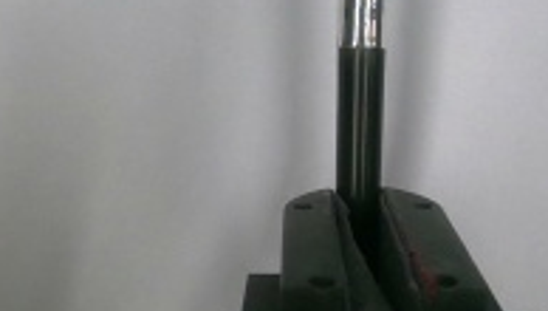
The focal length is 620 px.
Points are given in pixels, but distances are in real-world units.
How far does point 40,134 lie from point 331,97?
0.197ft

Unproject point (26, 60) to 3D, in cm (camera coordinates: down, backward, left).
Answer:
(-1.9, -12.9, 5.0)

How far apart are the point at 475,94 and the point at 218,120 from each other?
5.2 cm

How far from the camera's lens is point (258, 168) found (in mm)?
126

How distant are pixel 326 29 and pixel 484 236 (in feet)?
0.173

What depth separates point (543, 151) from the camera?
12.3 cm

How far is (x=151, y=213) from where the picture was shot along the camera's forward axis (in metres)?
0.127

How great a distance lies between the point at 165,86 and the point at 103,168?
21mm

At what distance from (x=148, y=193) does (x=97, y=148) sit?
14 mm

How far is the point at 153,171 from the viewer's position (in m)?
0.127

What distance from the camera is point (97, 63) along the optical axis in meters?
0.128

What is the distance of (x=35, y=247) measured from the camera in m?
0.128

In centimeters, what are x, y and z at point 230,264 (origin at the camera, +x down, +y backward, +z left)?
(2.3, -12.6, 0.9)

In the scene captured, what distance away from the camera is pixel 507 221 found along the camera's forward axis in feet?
0.403

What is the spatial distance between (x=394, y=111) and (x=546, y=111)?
31mm

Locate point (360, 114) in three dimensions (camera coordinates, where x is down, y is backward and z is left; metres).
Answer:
(-0.006, -0.091, -0.013)

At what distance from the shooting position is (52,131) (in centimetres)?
12.8

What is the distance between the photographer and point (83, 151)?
5.03 inches
